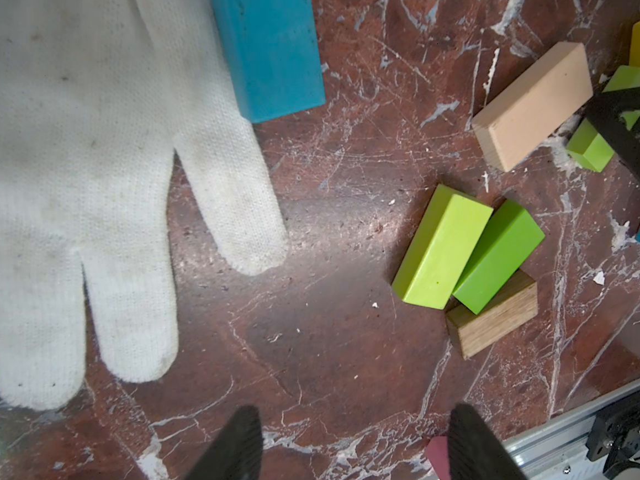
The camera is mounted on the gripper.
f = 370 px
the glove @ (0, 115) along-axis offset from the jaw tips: 2.0 in
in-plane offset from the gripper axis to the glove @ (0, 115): 4.2 in left / 2.5 in up
